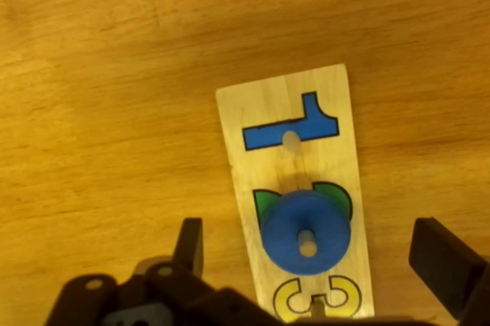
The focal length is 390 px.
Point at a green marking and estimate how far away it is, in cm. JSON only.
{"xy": [330, 189], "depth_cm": 17.6}
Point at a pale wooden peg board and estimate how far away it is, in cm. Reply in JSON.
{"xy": [258, 103], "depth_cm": 16.9}
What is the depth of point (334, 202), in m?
0.172
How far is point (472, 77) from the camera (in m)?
0.163
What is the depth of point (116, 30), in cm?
16.9
